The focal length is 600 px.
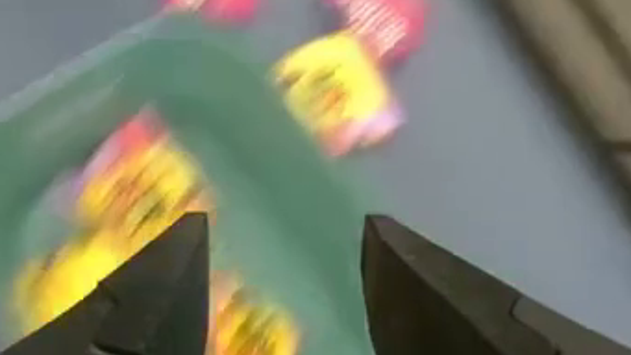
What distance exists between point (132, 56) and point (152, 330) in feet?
0.86

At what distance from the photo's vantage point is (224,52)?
0.32 metres

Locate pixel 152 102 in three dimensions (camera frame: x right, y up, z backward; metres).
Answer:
(-0.105, 0.048, -0.372)

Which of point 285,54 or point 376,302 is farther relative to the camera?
point 285,54

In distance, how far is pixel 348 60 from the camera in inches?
17.99

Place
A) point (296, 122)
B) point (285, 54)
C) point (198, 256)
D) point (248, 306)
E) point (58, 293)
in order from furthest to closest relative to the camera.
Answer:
point (285, 54)
point (248, 306)
point (58, 293)
point (296, 122)
point (198, 256)

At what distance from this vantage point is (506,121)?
1.665 ft

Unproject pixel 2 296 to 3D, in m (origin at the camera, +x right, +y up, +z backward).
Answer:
(-0.187, -0.072, -0.341)

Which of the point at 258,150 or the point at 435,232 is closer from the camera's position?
the point at 258,150

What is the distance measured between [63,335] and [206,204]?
337 mm

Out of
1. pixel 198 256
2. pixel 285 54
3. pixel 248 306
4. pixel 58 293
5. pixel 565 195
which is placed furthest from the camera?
pixel 565 195

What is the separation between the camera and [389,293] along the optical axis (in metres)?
0.10

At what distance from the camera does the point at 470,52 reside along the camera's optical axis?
20.19 inches

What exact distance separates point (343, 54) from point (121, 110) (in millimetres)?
181

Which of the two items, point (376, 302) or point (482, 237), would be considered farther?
point (482, 237)

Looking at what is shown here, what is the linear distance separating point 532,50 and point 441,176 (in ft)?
0.48

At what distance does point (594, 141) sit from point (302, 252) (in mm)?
278

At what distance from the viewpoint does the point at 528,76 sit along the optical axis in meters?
0.53

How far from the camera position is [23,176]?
333 mm

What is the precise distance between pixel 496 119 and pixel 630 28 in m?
1.54

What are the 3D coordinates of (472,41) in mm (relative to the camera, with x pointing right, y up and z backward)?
(130, 115, -516)

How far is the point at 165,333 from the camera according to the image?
0.07 meters

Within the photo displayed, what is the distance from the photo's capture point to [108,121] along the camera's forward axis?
35.4cm
